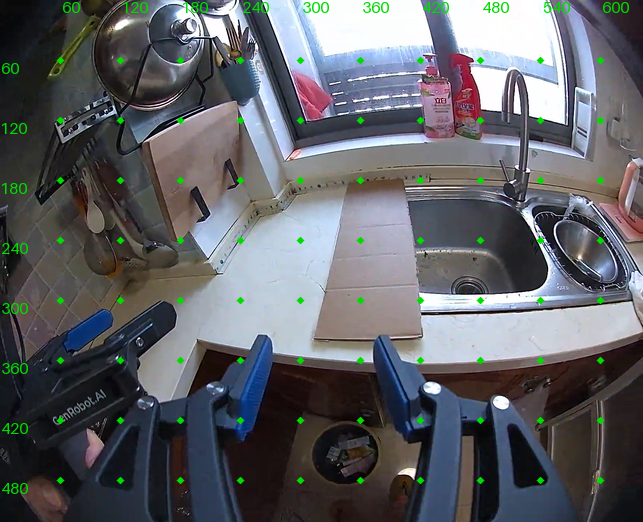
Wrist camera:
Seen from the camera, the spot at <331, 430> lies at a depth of 74.0 centimetres.
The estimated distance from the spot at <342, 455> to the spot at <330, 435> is 10.3 centimetres.
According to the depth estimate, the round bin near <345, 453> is 73.0 centimetres from the camera.
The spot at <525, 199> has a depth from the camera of 47.8 centimetres.
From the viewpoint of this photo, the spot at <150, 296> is 60.9 centimetres away.
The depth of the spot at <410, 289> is 38.3 centimetres.
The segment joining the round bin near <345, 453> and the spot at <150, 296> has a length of 86.1 centimetres.
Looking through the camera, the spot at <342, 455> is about 72.6 centimetres away.
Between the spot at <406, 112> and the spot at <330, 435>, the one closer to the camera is the spot at <406, 112>.
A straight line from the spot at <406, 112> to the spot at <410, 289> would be 62.2 centimetres long.
